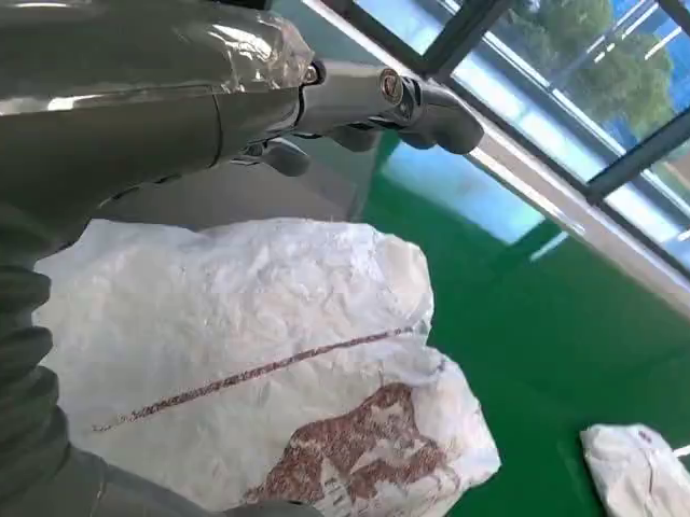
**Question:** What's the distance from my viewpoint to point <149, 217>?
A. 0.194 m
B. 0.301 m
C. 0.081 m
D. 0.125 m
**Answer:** B.

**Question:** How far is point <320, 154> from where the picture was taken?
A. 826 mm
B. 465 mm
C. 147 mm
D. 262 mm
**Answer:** B.

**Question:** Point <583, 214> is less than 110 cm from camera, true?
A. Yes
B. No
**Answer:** B.

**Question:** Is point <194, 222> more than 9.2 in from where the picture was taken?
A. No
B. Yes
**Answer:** B.

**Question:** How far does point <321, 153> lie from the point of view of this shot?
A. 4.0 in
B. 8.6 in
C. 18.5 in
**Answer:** C.

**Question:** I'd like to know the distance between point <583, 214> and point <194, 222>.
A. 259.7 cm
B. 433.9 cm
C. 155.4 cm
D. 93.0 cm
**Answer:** A.

